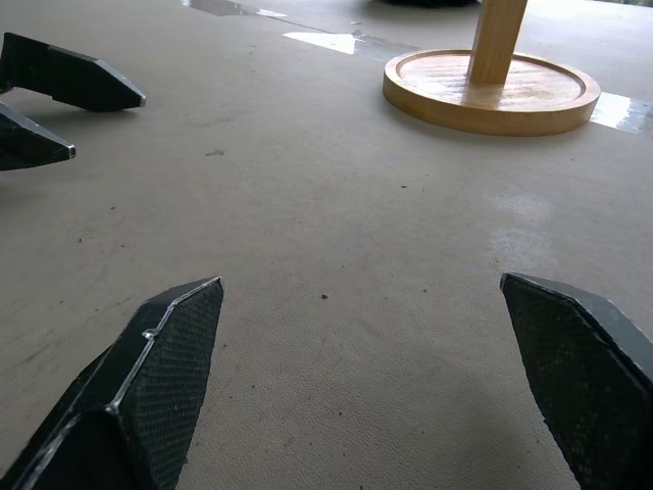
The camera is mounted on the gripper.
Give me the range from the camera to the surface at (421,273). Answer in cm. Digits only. 13.9
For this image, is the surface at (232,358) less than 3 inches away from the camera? No.
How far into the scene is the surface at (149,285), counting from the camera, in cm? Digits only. 13.4
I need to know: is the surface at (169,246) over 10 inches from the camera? No.
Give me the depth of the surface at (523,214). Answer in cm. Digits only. 16.2
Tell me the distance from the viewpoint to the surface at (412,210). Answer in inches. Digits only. 6.6
